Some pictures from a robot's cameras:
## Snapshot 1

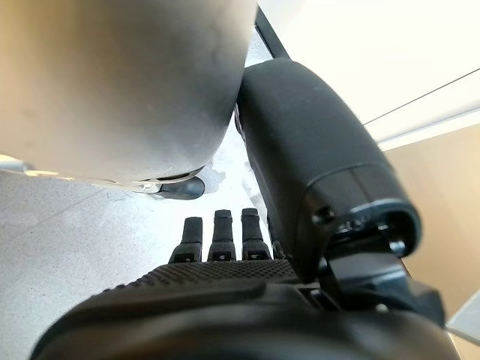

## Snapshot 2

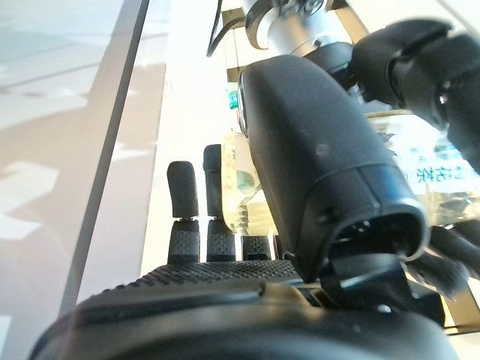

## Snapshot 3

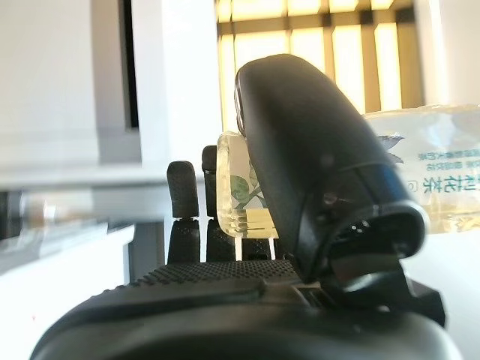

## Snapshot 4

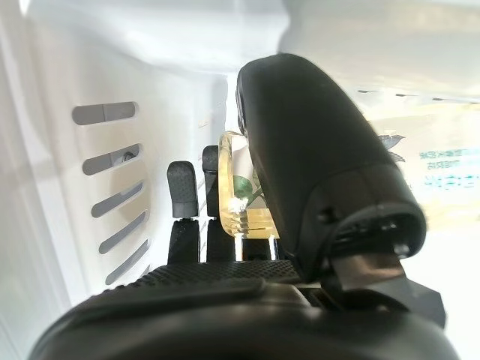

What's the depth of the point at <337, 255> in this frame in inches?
2.0

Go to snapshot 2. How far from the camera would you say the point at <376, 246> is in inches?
2.0

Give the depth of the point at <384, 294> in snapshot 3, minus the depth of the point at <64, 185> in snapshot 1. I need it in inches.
-23.1

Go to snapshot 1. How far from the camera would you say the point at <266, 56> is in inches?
34.3

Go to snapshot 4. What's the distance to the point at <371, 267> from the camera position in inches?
1.9

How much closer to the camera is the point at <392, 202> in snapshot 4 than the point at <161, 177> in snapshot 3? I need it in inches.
10.3

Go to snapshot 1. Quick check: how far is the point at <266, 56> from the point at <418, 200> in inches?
27.9

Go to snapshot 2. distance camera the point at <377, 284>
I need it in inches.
1.9

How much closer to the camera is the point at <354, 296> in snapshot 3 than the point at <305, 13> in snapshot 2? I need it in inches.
4.9

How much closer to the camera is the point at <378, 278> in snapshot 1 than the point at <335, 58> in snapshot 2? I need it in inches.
4.8

